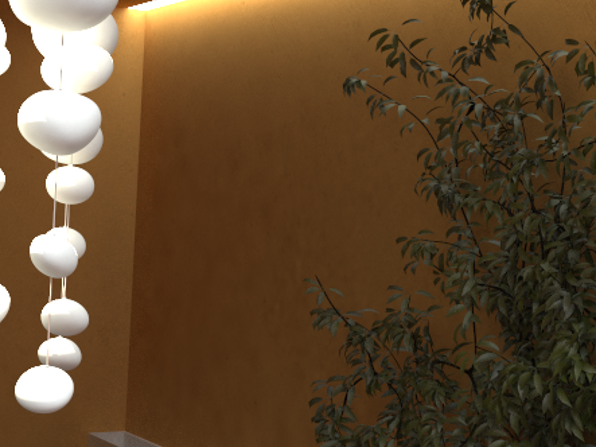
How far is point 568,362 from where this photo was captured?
3795 millimetres

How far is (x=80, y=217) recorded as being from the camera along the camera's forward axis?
7.09 meters

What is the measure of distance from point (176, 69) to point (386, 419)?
120 inches

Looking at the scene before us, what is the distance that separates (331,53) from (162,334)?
84.8 inches

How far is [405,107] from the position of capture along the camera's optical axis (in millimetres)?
4866

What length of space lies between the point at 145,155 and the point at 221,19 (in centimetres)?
110

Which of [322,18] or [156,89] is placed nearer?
[322,18]

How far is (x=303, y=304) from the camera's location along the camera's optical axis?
5.80 metres

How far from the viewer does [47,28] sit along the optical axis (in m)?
1.65

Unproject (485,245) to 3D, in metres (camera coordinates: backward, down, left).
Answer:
(-4.80, 0.09, -0.73)

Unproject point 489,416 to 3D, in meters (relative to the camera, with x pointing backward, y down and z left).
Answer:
(-4.09, 0.65, -0.64)

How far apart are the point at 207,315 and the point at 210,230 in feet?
1.53

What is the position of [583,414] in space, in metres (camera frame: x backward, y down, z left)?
(-3.87, 0.60, -0.89)

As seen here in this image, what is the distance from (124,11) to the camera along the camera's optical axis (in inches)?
284

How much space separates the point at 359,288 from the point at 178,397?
5.86 feet

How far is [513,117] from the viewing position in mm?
4265

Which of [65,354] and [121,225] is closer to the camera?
[65,354]

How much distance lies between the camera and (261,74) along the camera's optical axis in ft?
20.3

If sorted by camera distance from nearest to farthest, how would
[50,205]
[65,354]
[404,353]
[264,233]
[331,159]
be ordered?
1. [65,354]
2. [404,353]
3. [331,159]
4. [264,233]
5. [50,205]

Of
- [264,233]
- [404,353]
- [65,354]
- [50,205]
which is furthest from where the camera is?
[50,205]

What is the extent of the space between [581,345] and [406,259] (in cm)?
123

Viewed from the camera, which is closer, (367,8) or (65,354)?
(65,354)

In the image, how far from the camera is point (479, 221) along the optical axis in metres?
4.83
